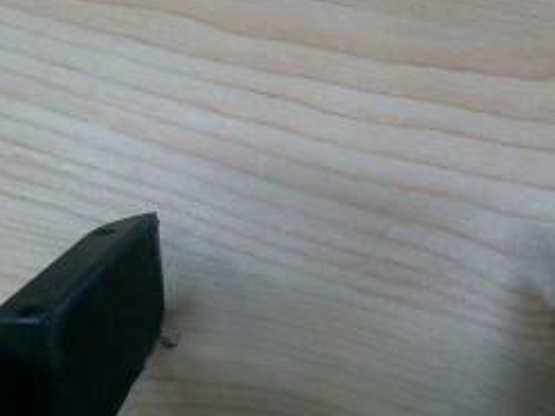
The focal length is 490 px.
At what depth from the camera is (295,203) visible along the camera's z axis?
0.374 ft

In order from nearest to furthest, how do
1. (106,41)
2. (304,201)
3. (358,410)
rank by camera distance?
(358,410) → (304,201) → (106,41)

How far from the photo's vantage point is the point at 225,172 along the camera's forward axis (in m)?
0.120

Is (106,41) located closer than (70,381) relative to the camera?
No

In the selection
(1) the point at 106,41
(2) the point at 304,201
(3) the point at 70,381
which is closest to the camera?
(3) the point at 70,381

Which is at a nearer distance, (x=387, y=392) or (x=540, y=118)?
(x=387, y=392)

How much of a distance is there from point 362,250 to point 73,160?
7.5cm

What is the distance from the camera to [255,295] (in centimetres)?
10.4

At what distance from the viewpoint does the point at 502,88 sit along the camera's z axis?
0.413 ft

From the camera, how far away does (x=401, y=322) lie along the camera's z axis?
0.098 meters

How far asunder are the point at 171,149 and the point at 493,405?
92mm

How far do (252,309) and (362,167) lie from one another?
43mm

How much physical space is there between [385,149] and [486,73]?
0.038 meters

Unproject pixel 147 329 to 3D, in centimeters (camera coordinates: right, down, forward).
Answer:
(-2.3, 2.2, 8.8)

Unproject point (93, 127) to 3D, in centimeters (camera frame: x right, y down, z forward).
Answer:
(-4.7, -2.1, 12.9)

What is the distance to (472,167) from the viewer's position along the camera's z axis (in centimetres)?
11.5

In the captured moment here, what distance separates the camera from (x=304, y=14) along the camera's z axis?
14.4 cm

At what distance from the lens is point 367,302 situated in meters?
0.101

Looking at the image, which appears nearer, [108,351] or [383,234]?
[108,351]

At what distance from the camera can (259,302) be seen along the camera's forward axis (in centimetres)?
10.3

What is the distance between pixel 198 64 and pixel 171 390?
0.282ft

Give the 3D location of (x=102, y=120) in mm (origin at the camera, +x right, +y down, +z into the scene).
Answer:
(-45, -23, 130)

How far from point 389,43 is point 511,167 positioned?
49 mm
